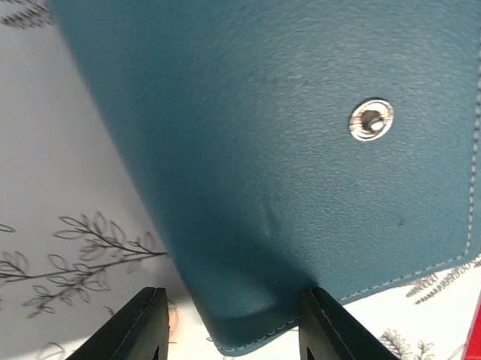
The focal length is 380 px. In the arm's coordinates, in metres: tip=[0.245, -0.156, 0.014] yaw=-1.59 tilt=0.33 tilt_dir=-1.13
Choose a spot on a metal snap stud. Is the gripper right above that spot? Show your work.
Metal snap stud: pixel (371, 120)
Going straight down, the gripper lands at: (235, 307)
Error right in the image ≈ 0.027 m
Error up in the image ≈ 0.048 m
Image right, in the arm's axes = (cos(yaw), sin(yaw)) = (cos(-1.59), sin(-1.59)) = (-0.019, -1.000)
Image up, in the arm's axes = (-sin(yaw), cos(yaw)) = (1.000, -0.019)
Move = error right × image right + error up × image up = 0.027 × (-0.019, -1.000) + 0.048 × (1.000, -0.019) = (0.047, -0.028) m
Target = tip + move = (0.245, -0.156) + (0.047, -0.028) = (0.292, -0.184) m
Distance to move = √(0.047² + (-0.028)²) = 0.055 m
Lined up (within 0.02 m)? 0.055 ≥ 0.02, so no
